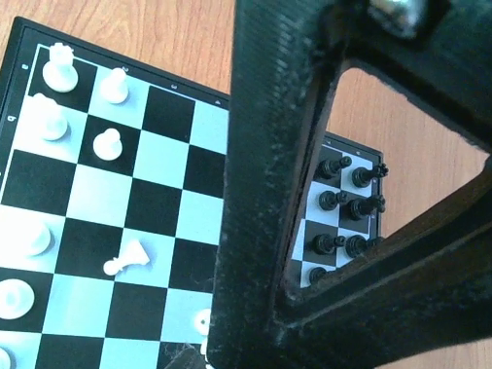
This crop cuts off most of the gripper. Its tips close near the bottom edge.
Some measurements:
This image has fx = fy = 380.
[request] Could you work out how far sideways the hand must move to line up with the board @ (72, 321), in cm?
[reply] 10 centimeters to the left.
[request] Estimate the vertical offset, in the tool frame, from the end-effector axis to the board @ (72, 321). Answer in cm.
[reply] 6 centimeters down.
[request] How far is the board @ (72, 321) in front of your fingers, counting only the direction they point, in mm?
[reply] 91 millimeters.
